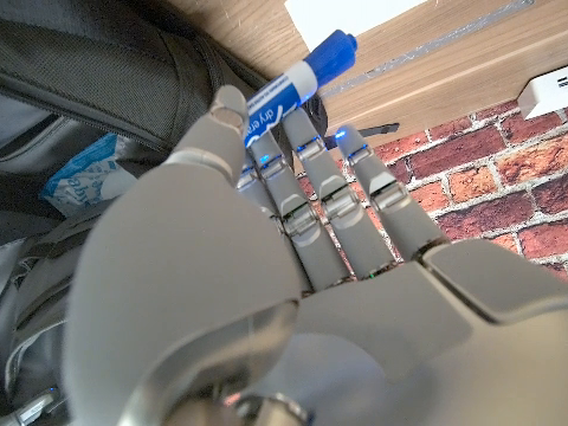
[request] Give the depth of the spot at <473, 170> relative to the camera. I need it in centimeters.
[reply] approximately 54.1 centimeters
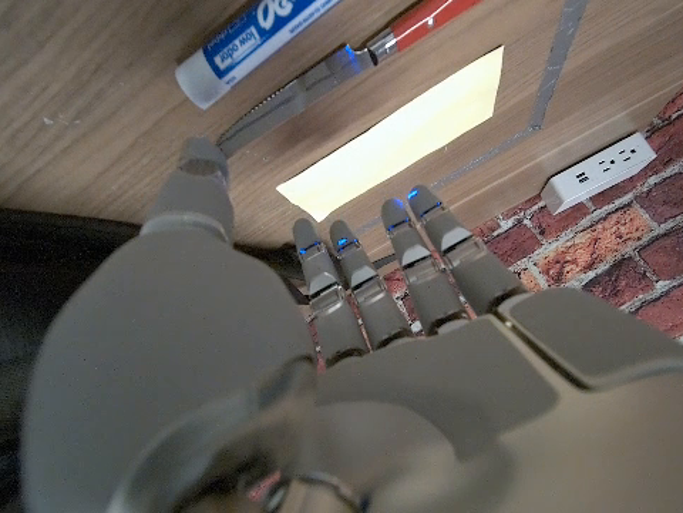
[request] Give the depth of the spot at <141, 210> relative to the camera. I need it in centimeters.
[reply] approximately 22.6 centimeters
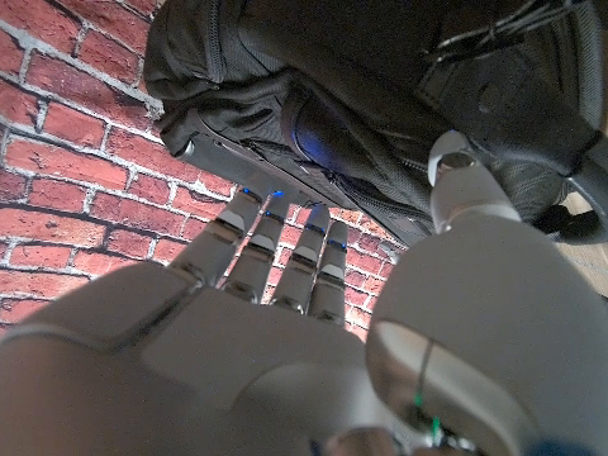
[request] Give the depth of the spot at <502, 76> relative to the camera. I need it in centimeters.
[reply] approximately 13.1 centimeters
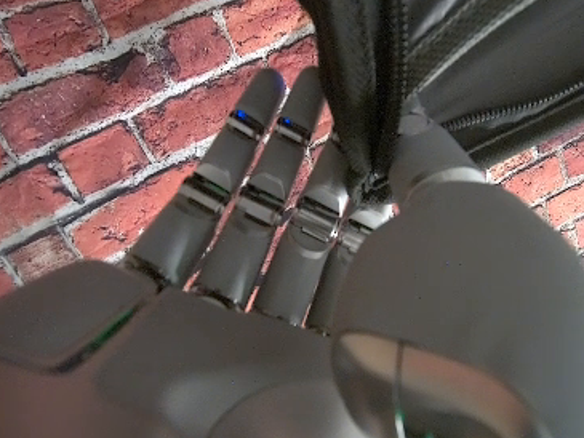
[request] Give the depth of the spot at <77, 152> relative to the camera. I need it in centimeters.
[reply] approximately 45.6 centimeters
